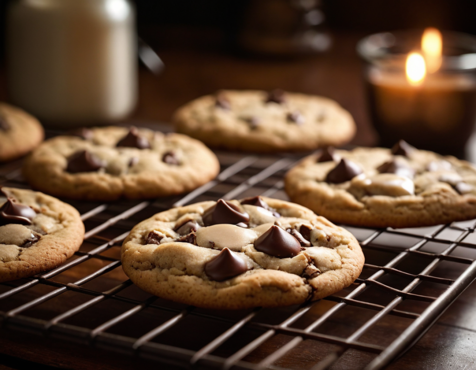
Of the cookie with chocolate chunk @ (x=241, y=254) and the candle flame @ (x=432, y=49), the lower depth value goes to the cookie with chocolate chunk.
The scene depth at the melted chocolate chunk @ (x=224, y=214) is 316 millimetres.
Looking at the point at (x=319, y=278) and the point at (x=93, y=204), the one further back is the point at (x=93, y=204).
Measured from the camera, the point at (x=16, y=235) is 310 millimetres away.
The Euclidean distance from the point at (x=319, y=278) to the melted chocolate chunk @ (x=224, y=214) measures 45 millimetres.
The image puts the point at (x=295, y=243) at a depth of 301 millimetres.
